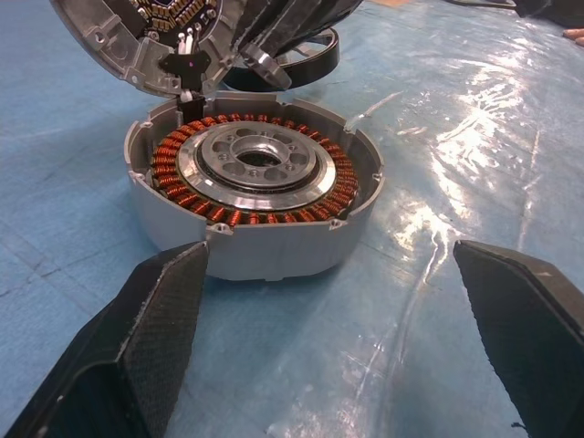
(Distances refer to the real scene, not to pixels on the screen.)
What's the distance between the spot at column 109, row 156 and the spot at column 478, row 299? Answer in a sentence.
The distance separating the spot at column 109, row 156 and the spot at column 478, row 299 is roughly 16.1 cm.

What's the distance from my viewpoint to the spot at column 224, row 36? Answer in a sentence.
The estimated depth of the spot at column 224, row 36 from the camera is 16.2 cm.

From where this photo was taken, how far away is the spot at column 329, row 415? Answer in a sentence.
The spot at column 329, row 415 appears at a camera distance of 9.9 cm.

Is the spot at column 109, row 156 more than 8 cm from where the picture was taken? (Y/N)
Y

